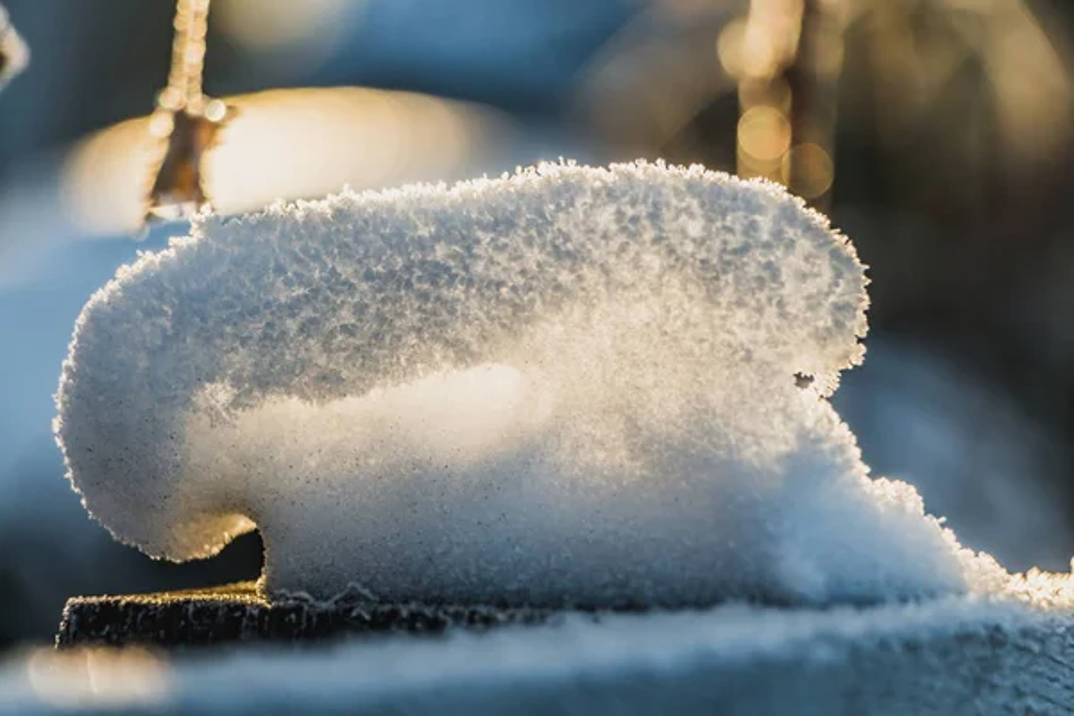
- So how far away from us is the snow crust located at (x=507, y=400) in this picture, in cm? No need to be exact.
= 29
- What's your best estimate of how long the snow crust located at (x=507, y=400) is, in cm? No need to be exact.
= 14
